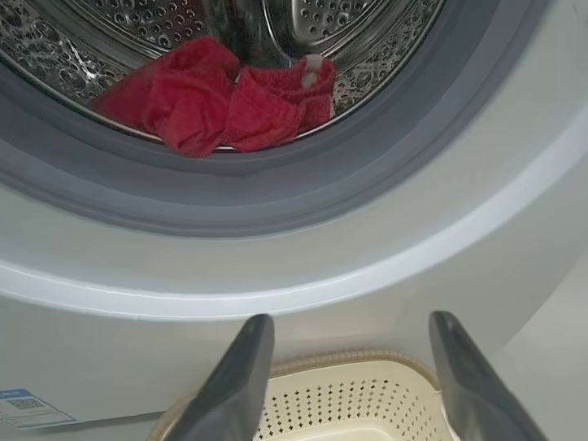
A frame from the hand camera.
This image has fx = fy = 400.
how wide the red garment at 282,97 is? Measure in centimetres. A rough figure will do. Looks like 8 cm.
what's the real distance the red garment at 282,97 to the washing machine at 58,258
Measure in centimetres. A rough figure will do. Roughly 18 cm.
